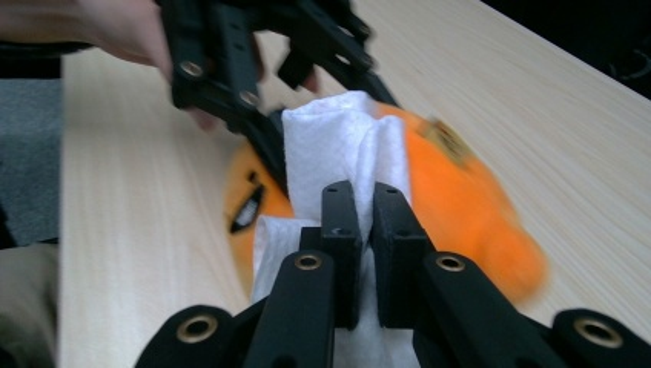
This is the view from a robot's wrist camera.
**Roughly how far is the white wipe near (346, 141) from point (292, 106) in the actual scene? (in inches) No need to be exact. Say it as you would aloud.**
Eight inches

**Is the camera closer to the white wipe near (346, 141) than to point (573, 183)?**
Yes

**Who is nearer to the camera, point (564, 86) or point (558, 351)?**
Point (558, 351)

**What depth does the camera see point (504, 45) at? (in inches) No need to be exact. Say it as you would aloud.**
Eighteen inches

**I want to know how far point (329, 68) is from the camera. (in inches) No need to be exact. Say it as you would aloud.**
Seven inches

